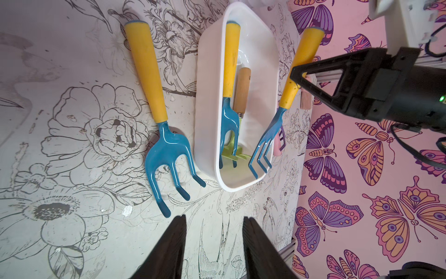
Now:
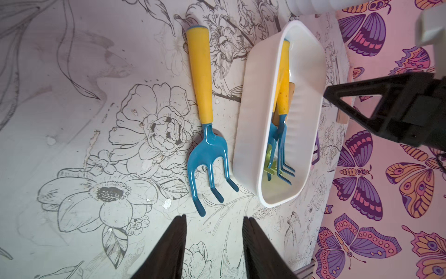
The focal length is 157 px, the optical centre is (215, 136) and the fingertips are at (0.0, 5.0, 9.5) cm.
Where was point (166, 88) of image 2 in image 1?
[108, 89]
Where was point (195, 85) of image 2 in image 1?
[142, 83]
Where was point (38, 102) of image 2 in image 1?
out of view
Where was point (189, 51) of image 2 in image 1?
[131, 47]
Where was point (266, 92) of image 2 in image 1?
[216, 78]
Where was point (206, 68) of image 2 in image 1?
[151, 64]
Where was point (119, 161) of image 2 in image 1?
[60, 174]
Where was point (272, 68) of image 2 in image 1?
[218, 52]
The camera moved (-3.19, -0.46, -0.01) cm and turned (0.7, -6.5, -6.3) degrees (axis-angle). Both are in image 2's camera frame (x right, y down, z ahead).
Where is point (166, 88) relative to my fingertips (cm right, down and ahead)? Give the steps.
In image 1: (108, 89)
Lens distortion: small
Corrected for the turn = (108, 89) rotated by (-0.7, 6.5, 6.3) degrees = (138, 84)
Shift in x = 138 − 166 = -28 px
Pixels from centre = 138 − 215 = -77 px
Depth = (focal length × move right − pixels from centre × move ahead) ÷ shift = (157 × (-3.19) − (-77) × (-0.01)) ÷ (-28) = (-500.83 − 0.77) ÷ (-28) = -501.6 ÷ (-28) = 17.9 cm
Right of the camera ≈ -5.6 cm
Down from the camera ≈ -5.2 cm
Offset = (right, down, depth) − fingertips = (-5.6, -5.2, 17.9) − (0.0, 5.0, 9.5) = (-5.6, -10.2, 8.4) cm
Between the fingers? no
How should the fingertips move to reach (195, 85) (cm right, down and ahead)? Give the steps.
In image 1: (142, 83)
Lens distortion: small
Corrected for the turn = (142, 83) rotated by (-0.7, 6.5, 6.3) degrees = (169, 81)
Shift in x = 169 − 195 = -26 px
Pixels from centre = 169 − 215 = -46 px
Depth = (focal length × move right − pixels from centre × move ahead) ÷ shift = (157 × (-3.19) − (-46) × (-0.01)) ÷ (-26) = (-500.83 − 0.46) ÷ (-26) = -501.29 ÷ (-26) = 19.3 cm
Right of the camera ≈ -2.5 cm
Down from the camera ≈ -5.9 cm
Offset = (right, down, depth) − fingertips = (-2.5, -5.9, 19.3) − (0.0, 5.0, 9.5) = (-2.5, -10.9, 9.8) cm
Between the fingers? no
